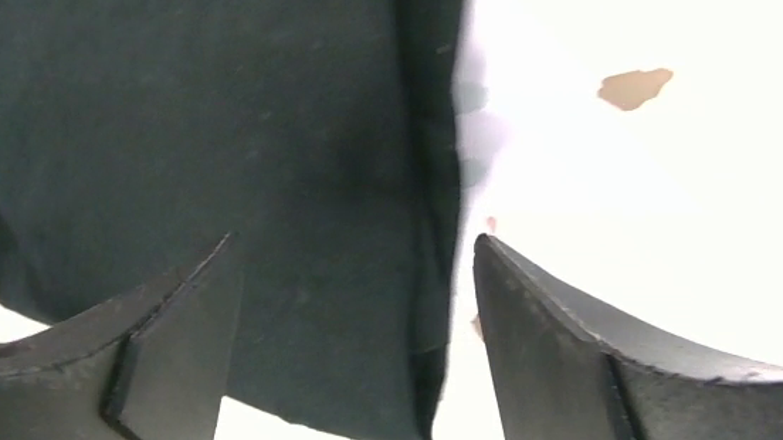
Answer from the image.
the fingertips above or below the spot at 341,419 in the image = above
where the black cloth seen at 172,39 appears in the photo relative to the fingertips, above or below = above
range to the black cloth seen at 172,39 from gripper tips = 9.3 centimetres
